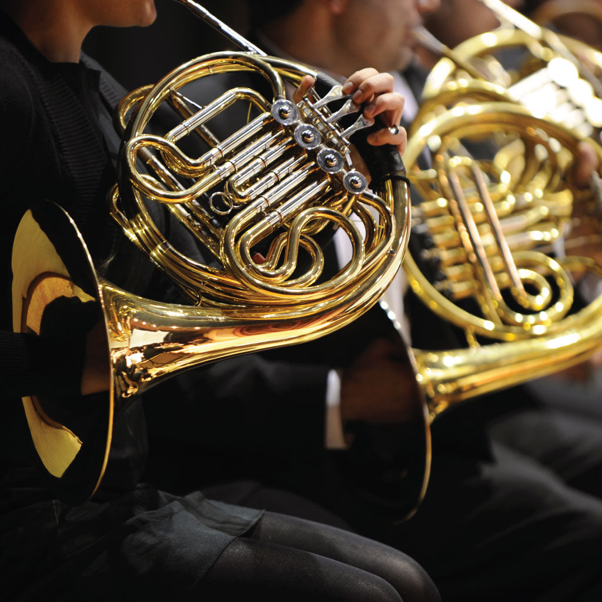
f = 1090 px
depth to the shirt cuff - 1.10 m.
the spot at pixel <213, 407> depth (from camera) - 1.09 m.
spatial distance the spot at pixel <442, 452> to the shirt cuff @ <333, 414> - 0.21 m.
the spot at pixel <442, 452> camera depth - 1.25 m.
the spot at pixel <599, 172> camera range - 1.27 m.
